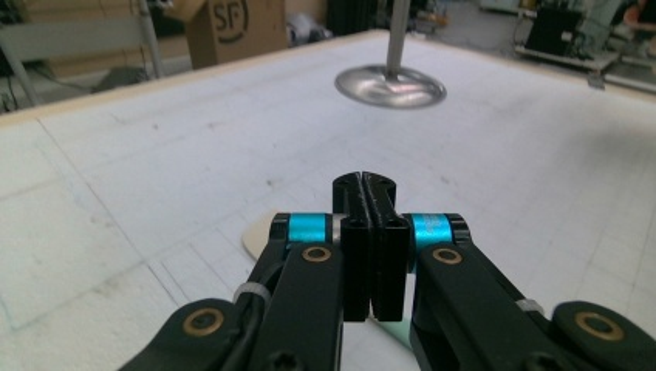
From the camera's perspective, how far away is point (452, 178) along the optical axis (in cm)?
28.9

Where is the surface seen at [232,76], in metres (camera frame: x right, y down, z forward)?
(-0.132, -0.151, 0.463)

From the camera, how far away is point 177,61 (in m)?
2.452

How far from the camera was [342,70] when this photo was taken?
1.671 feet

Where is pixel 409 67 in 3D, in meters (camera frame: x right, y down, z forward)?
(0.129, -0.188, 0.533)

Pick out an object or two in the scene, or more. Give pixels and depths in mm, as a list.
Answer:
- spatula blade (257, 235): 223 mm

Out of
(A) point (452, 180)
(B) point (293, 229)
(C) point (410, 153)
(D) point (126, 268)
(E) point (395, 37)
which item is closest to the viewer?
(B) point (293, 229)

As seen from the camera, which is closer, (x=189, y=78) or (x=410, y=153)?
(x=410, y=153)

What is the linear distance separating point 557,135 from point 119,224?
42.6 centimetres

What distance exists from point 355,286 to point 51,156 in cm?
32.5

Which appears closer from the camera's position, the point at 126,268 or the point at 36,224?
the point at 126,268

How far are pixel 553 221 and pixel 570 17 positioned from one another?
316.8 centimetres

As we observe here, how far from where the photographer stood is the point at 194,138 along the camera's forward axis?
0.323 meters

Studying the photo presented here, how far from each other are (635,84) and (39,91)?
3.942 m

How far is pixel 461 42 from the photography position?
3.282 metres

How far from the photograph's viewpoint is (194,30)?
5.914ft

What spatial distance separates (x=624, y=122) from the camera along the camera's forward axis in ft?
1.316

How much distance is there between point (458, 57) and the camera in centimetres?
59.6
